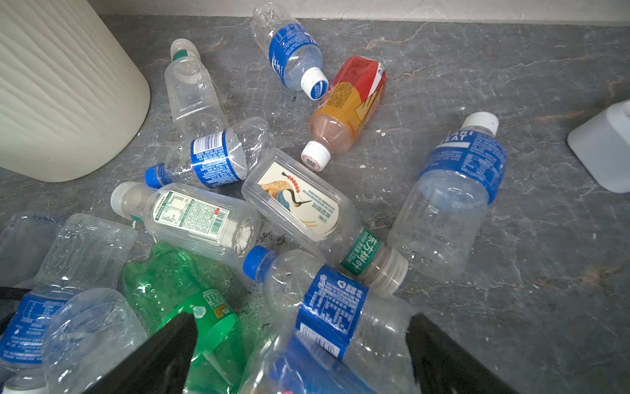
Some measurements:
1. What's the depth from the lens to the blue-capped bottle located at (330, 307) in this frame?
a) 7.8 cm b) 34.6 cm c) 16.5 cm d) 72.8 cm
c
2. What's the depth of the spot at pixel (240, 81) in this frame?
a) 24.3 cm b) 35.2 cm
b
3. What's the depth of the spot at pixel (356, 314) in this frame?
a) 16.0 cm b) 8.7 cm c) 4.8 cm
a
